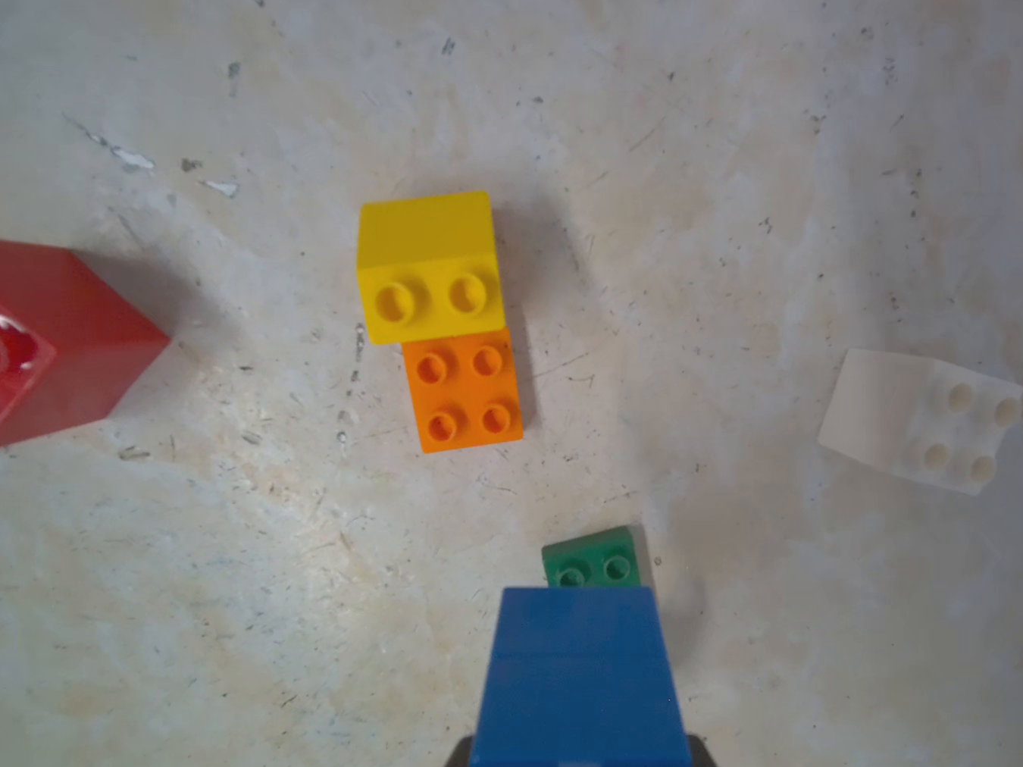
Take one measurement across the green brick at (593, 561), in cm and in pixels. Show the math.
Real span ~ 3.1 cm
Opposite edges: (545, 571), (636, 554)
Span in the image = sqrt((636 - 545)**2 + (571 - 554)**2) = 93 px
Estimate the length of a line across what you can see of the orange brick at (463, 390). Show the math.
Real span ~ 3.0 cm
Opposite edges: (413, 400), (517, 381)
Span in the image = sqrt((517 - 413)**2 + (400 - 381)**2) = 106 px
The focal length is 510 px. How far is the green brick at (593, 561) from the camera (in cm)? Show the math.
Distance from the camera = focal length * real span / span in the image = 510 * 3.1 / 93 = 17.0 cm
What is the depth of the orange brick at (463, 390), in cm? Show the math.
Distance from the camera = focal length * real span / span in the image = 510 * 3.0 / 106 = 14.4 cm
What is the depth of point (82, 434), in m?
0.15
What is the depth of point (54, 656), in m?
0.17
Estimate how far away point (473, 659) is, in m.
0.19
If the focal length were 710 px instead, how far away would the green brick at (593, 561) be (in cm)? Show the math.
Distance from the camera = focal length * real span / span in the image = 710 * 3.1 / 93 = 23.7 cm
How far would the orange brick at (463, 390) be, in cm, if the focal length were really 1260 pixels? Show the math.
Distance from the camera = focal length * real span / span in the image = 1260 * 3.0 / 106 = 35.7 cm
